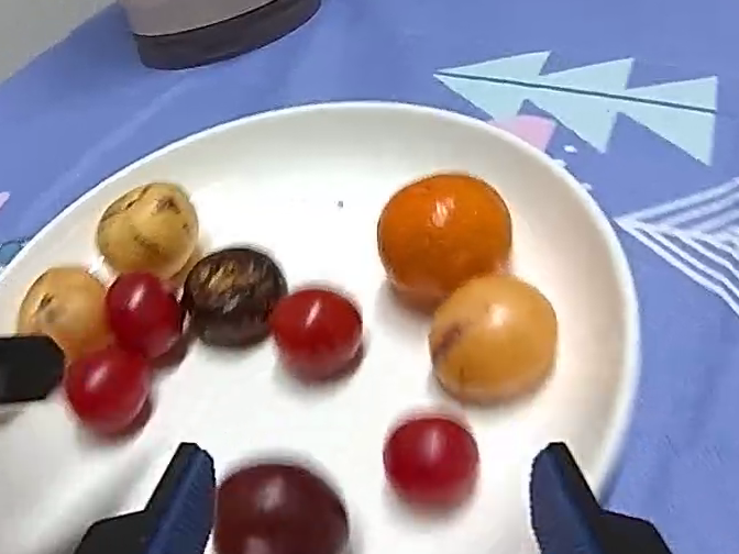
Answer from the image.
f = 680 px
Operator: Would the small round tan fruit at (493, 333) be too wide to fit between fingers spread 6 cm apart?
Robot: no
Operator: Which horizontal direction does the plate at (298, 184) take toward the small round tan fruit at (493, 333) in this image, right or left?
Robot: right
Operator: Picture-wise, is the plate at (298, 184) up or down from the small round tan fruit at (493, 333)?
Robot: up
